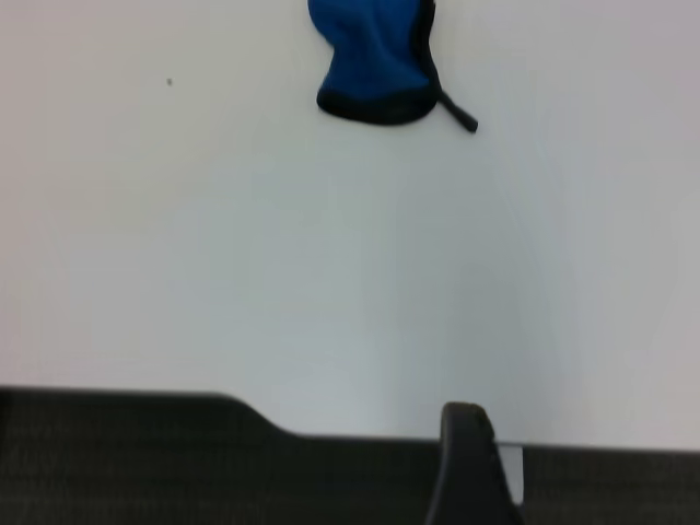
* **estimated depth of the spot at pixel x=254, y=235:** 18.9 in
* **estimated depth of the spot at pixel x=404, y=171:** 19.4 in
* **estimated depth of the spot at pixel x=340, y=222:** 18.9 in
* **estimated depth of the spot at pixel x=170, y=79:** 20.6 in
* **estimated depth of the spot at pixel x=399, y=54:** 20.3 in
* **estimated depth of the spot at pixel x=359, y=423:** 17.1 in
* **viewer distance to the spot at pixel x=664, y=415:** 17.0 in
